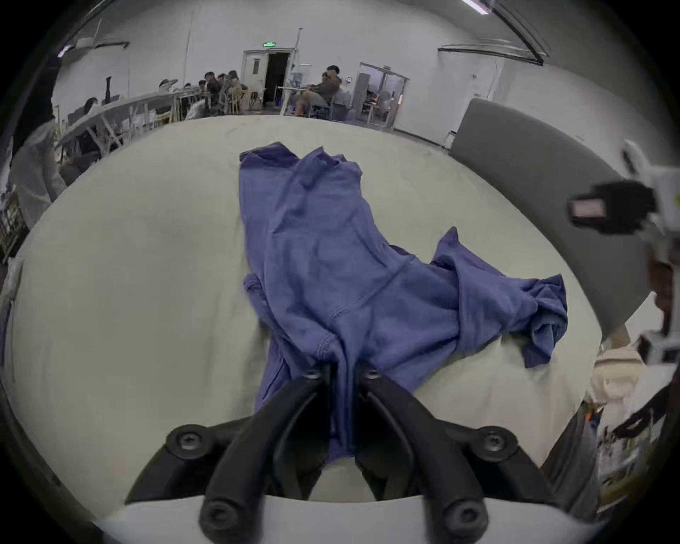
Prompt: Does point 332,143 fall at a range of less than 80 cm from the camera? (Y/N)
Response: Y

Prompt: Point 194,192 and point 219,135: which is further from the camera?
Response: Point 219,135

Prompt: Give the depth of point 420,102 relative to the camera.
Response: Roughly 501.2 cm

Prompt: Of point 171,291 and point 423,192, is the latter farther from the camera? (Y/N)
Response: Y

